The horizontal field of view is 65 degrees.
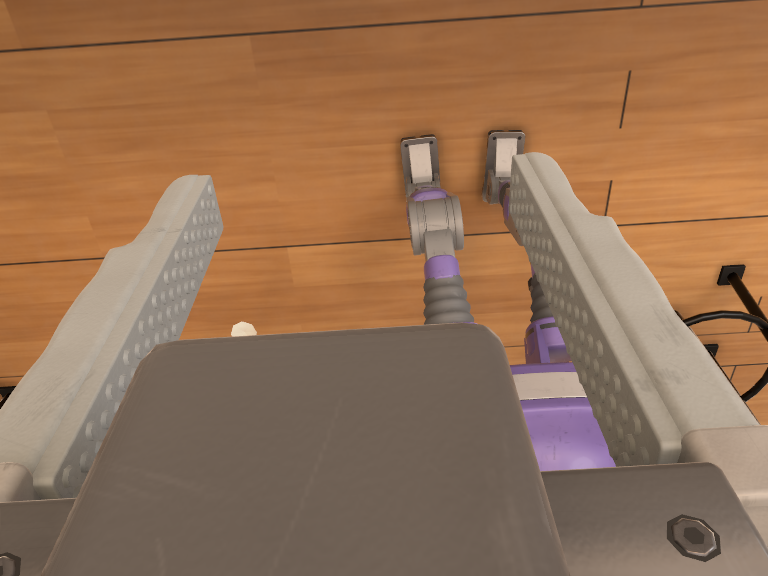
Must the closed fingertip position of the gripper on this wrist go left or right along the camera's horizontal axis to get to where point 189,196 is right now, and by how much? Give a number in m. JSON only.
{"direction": "left", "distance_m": 0.043}

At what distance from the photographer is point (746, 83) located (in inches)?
52.73

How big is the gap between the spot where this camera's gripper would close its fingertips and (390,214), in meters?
1.351

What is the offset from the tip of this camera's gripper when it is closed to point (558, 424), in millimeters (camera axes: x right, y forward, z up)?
(223, 578, -197)

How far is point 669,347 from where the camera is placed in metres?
0.093

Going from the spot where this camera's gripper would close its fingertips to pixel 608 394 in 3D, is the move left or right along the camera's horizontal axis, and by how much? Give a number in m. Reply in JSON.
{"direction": "right", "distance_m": 0.042}

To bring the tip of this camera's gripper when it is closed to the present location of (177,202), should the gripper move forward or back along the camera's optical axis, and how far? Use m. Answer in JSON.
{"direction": "back", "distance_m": 0.019}

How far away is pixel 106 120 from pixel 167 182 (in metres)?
0.186

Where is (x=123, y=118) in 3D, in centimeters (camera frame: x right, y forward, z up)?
(-58.9, 135.3, 38.3)

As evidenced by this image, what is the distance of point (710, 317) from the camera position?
1.428 m

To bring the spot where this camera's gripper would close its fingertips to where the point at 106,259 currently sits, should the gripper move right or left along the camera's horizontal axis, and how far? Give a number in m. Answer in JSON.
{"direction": "left", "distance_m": 0.053}

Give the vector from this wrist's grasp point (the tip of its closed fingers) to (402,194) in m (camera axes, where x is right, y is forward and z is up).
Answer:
(0.051, 1.310, 0.204)

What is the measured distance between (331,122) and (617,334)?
1338 millimetres

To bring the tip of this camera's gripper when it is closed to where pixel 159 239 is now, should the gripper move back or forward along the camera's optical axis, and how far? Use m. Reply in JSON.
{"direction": "back", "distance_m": 0.034}

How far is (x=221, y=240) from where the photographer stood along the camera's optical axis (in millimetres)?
1539

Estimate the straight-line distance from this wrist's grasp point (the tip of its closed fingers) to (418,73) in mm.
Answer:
1230

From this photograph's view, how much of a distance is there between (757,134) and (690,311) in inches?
20.55

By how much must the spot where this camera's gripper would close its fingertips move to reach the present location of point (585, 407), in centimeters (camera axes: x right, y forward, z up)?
(25.3, 56.8, -17.3)

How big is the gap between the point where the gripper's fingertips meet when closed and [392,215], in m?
1.352

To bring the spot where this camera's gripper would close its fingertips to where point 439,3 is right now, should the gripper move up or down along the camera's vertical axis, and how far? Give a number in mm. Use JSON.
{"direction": "up", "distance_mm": 559}
